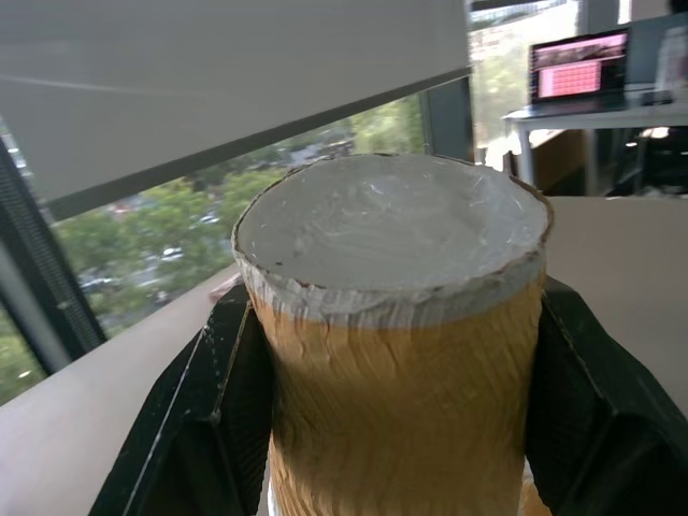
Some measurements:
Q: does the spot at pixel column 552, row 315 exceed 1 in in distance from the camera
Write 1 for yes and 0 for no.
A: 1
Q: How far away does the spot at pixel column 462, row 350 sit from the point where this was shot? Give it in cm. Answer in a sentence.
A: The depth of the spot at pixel column 462, row 350 is 6.0 cm.
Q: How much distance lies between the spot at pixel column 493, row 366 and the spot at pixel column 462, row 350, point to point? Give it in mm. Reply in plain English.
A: Straight-line distance, the spot at pixel column 493, row 366 to the spot at pixel column 462, row 350: 7 mm.
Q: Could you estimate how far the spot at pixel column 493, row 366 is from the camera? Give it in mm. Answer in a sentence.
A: The spot at pixel column 493, row 366 has a depth from the camera of 63 mm.
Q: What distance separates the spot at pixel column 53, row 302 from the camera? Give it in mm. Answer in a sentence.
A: Relative to the camera, the spot at pixel column 53, row 302 sits at a depth of 687 mm.
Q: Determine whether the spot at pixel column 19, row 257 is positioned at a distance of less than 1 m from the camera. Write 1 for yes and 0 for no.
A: 1
